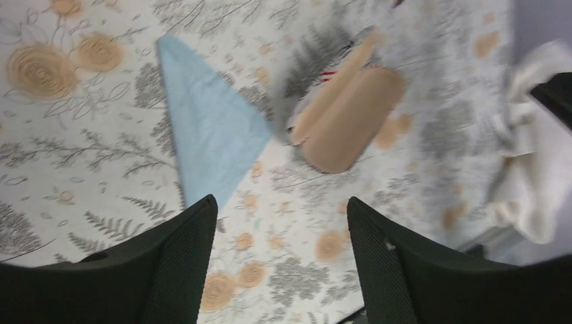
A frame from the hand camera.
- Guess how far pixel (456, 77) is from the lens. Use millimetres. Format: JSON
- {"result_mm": 472}
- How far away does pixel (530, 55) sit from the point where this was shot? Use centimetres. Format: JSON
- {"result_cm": 53.9}
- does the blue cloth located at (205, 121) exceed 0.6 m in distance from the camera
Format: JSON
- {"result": false}
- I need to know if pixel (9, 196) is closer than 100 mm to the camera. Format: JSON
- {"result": false}
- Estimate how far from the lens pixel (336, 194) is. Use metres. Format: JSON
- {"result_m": 0.362}
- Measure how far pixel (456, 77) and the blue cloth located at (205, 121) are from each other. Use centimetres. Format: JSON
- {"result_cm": 42.0}
